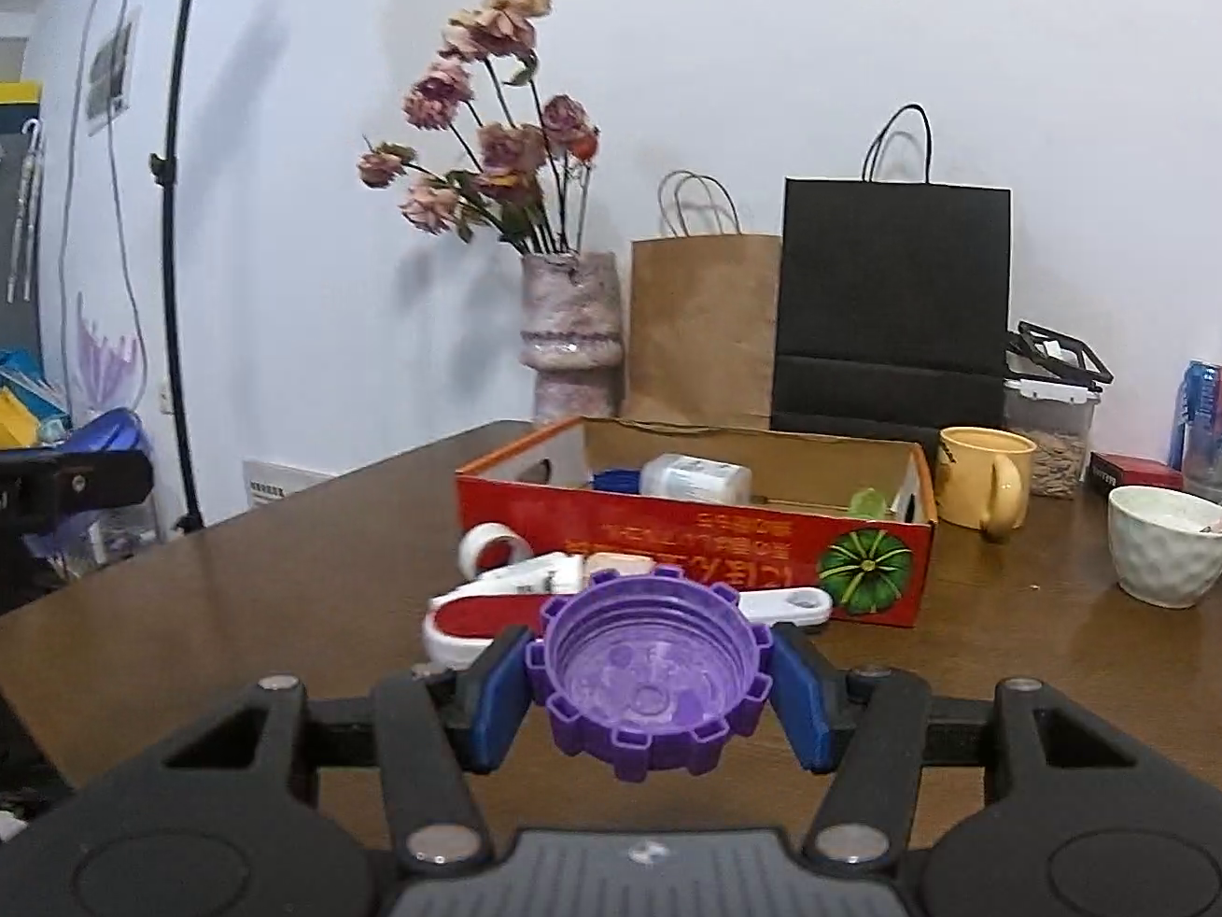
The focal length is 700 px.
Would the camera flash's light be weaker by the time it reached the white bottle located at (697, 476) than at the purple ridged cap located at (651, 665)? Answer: yes
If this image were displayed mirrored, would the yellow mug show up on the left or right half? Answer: left
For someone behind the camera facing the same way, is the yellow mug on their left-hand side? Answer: no
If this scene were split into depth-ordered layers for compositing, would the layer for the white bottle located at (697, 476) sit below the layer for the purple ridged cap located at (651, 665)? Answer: yes
